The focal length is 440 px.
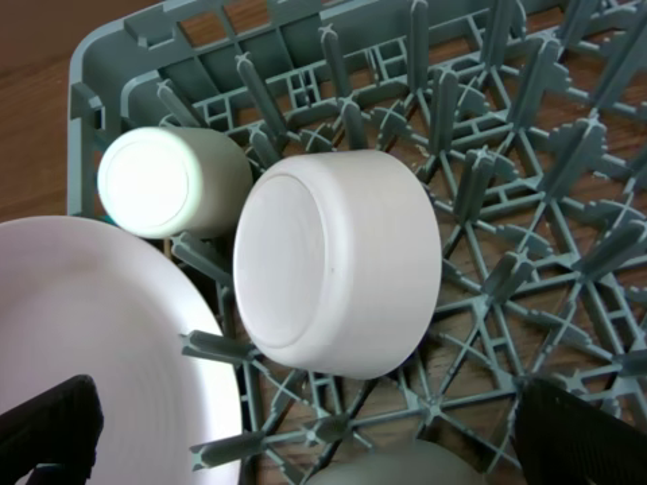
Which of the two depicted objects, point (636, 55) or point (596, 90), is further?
point (596, 90)

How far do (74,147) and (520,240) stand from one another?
10.68 inches

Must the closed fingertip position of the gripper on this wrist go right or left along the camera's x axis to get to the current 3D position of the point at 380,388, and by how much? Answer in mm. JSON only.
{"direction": "right", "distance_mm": 38}

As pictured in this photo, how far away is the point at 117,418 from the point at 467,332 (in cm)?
19.8

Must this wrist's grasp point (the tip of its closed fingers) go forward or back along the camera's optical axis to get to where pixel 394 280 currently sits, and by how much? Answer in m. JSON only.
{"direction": "forward", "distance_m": 0.090}

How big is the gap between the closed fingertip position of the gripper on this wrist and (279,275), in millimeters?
112

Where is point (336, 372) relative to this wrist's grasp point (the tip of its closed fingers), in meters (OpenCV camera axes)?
(0.010, 0.026, 0.108)

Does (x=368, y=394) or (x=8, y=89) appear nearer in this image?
(x=368, y=394)

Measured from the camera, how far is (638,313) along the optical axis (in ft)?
0.79

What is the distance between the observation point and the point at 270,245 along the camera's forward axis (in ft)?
0.69

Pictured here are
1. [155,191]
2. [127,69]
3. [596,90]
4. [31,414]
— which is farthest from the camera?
[127,69]

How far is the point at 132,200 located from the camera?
222 millimetres

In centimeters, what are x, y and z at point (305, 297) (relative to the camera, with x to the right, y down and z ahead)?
(-0.8, 2.4, 19.1)

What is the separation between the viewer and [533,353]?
25.1 cm

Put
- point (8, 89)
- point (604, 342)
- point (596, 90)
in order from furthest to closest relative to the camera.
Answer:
point (8, 89), point (596, 90), point (604, 342)

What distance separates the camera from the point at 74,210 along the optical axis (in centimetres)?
23.8

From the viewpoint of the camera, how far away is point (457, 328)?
262 mm

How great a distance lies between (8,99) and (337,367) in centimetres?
45.5

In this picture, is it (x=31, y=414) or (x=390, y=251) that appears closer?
(x=31, y=414)

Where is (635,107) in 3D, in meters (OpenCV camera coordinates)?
(0.198, -0.086, 0.283)

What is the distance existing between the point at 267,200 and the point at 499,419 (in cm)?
17.4

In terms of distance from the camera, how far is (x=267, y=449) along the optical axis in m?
0.26

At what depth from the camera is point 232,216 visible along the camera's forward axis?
0.855ft

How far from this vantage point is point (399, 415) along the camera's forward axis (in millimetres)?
250

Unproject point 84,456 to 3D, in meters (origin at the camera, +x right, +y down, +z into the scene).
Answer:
(-0.049, 0.044, 0.088)

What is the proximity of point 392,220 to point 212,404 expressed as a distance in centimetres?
16.3

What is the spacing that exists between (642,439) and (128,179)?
22.2 cm
